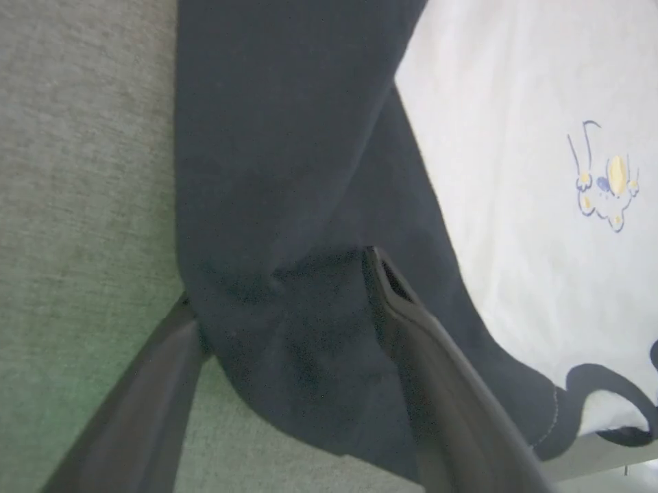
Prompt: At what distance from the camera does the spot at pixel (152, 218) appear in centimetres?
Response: About 9.8 cm.

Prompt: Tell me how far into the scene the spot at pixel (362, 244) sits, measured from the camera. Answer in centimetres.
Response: About 13.7 cm.

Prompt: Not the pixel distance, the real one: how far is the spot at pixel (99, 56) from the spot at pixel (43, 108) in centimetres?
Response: About 2.1 cm.

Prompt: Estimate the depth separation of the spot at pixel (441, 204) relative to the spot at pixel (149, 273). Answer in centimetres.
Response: About 5.9 cm.

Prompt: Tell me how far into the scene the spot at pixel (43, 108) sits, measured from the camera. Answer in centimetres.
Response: About 7.9 cm.

